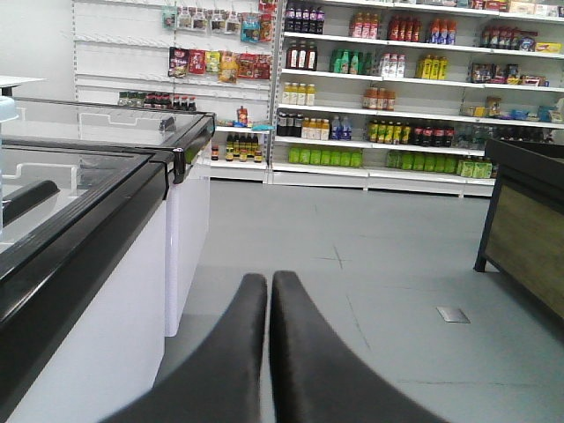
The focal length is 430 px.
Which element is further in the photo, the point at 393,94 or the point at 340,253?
the point at 393,94

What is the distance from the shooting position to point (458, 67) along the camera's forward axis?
4082 mm

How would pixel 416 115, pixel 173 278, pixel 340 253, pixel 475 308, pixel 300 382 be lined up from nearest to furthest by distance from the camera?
pixel 300 382
pixel 173 278
pixel 475 308
pixel 340 253
pixel 416 115

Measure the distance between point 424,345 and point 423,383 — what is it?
9.56 inches

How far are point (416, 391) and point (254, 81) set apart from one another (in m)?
3.157

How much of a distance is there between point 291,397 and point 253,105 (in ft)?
13.615

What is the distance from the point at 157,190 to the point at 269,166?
318.2 centimetres

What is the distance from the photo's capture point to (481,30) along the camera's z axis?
3.984 metres

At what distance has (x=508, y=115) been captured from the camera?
164.17 inches

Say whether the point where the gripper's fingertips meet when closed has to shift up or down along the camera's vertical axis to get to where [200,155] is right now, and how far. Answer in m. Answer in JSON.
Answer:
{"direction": "up", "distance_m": 0.152}

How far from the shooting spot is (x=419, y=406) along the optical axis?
0.215ft

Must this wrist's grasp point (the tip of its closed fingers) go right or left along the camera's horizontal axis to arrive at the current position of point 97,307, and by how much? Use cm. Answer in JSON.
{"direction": "left", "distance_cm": 22.4}

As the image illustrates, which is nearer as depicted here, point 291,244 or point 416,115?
point 291,244

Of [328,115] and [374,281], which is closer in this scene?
[374,281]

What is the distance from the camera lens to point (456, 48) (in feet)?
12.621

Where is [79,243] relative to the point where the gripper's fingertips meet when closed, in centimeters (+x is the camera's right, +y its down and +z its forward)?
(-20.8, 2.5, 35.7)

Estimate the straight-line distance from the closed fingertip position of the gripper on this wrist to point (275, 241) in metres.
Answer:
2.580

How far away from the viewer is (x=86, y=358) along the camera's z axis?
0.541 m

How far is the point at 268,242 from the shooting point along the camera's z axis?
104.18 inches

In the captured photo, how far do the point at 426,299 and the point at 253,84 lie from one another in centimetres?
264.5

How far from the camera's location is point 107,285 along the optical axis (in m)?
0.598

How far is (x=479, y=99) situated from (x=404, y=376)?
3391mm

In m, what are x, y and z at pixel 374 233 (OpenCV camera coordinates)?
(0.705, 0.277, 2.951)

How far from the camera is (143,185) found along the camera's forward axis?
72.5cm

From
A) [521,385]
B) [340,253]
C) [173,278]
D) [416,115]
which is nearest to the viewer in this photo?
[173,278]

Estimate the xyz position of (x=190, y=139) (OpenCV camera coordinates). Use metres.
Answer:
(-0.213, -0.142, 1.155)

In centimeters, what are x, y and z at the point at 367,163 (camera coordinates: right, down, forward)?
(94.4, -29.2, 427.3)
